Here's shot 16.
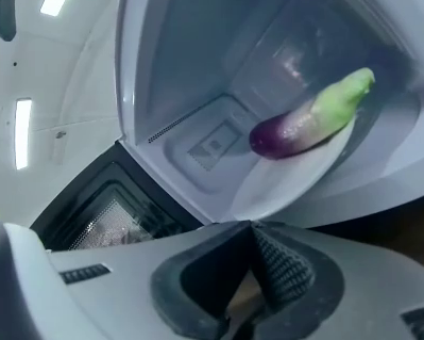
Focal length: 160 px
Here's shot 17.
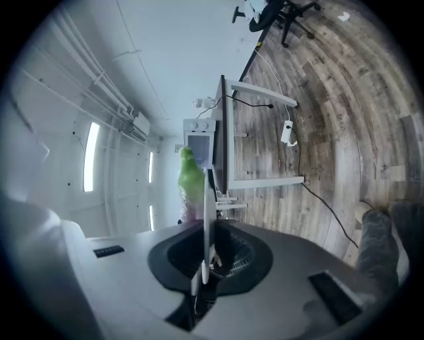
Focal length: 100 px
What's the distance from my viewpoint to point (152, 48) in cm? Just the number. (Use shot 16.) 10.9
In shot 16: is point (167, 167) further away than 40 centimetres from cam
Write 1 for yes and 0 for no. 0
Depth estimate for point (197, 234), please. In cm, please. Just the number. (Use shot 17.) 7.8
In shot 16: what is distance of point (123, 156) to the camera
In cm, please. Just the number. 24.3
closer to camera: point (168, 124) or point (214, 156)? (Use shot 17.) point (214, 156)
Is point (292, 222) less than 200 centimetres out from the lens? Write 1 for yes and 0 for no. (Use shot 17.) 1
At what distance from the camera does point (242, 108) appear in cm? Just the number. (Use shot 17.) 192.7
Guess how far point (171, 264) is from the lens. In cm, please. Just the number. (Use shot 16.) 6.6
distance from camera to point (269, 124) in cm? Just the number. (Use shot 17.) 116.8
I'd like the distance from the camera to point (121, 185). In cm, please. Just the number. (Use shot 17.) 260.8
